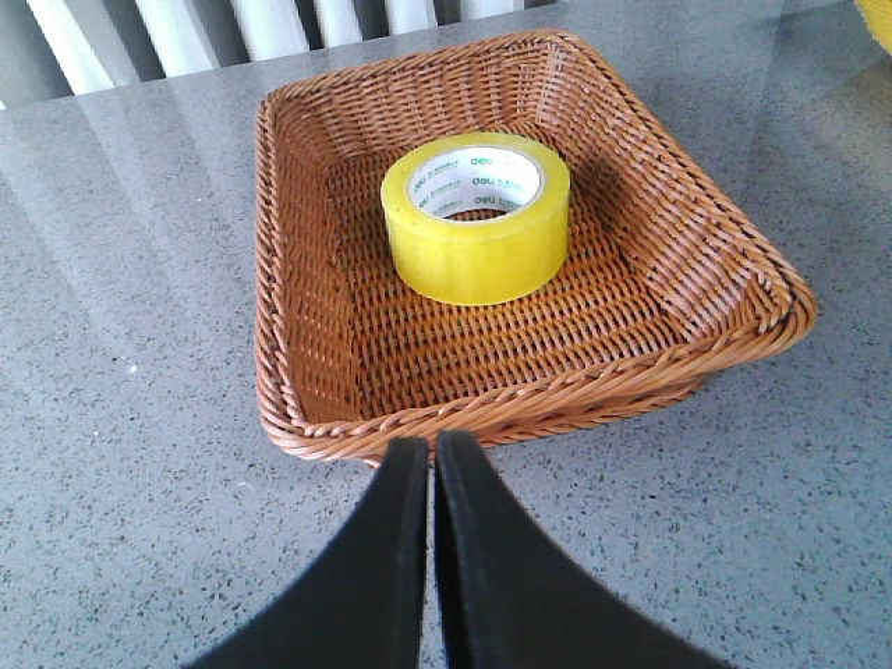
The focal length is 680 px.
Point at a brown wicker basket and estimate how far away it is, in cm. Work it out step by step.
Location: (671, 293)
Opposite edges: (258, 290), (722, 195)
Span in pixels = √((722 − 258)² + (290 − 195)²) = 474 px
Physical span ≈ 23.9 cm
Depth = focal length × physical span ÷ span in pixels = 680 × 23.9 ÷ 474 = 34.3 cm
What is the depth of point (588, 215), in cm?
44.0
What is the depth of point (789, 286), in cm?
30.1
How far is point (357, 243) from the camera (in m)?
0.449
